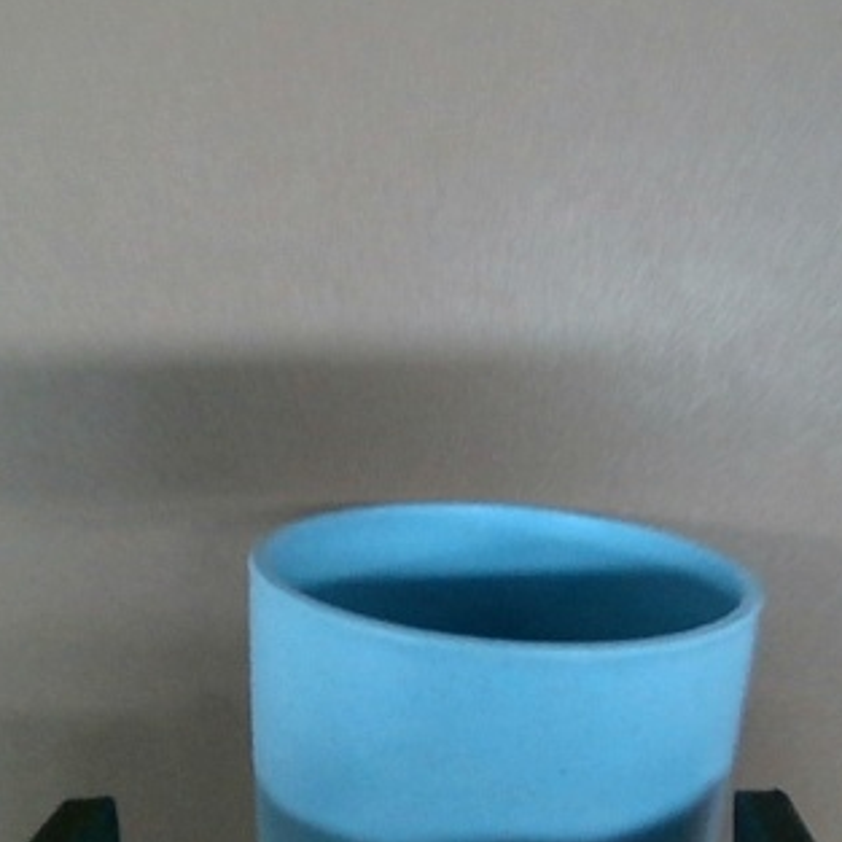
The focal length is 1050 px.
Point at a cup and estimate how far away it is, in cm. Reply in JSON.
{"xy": [501, 684], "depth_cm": 13.2}
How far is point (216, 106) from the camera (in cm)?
19.4
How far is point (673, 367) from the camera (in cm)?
19.6
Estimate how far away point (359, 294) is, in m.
0.195
